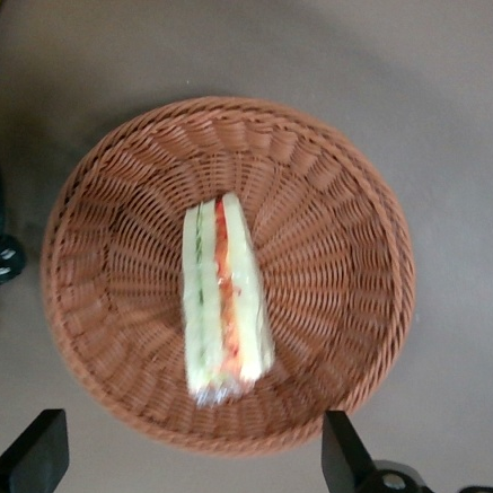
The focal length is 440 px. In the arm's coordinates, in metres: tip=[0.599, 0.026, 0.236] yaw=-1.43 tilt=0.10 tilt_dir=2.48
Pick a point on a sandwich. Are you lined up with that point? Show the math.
Sandwich: at (226, 298)
Where the gripper would land: (226, 306)
Gap right in the image: about 0.000 m
Gap up in the image: about 0.005 m
Image right, in the arm's axes = (cos(yaw), sin(yaw)) = (cos(-1.43), sin(-1.43)) = (0.140, -0.990)
Image up, in the arm's axes = (-sin(yaw), cos(yaw)) = (0.990, 0.140)
Move = gap right * image right + gap up * image up = 0.000 * (0.140, -0.990) + 0.005 * (0.990, 0.140) = (0.005, 0.001) m
Target = tip + move = (0.599, 0.026) + (0.005, 0.001) = (0.604, 0.027) m
Distance to move = sqrt(0.005^2 + 0.001^2) = 0.005 m
Lined up (within 0.02 m)? 0.005 < 0.02, so yes
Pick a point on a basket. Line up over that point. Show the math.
Basket: at (341, 203)
Where the gripper would land: (226, 306)
Gap right in the image: about 0.088 m
Gap up in the image: about 0.063 m
Image right, in the arm's axes = (cos(yaw), sin(yaw)) = (cos(-1.43), sin(-1.43)) = (0.140, -0.990)
Image up, in the arm's axes = (-sin(yaw), cos(yaw)) = (0.990, 0.140)
Move = gap right * image right + gap up * image up = 0.088 * (0.140, -0.990) + 0.063 * (0.990, 0.140) = (0.075, -0.078) m
Target = tip + move = (0.599, 0.026) + (0.075, -0.078) = (0.674, -0.052) m
Distance to move = sqrt(0.075^2 + (-0.078)^2) = 0.108 m
Lined up before moving (within 0.02 m)? 0.108 >= 0.02, so no
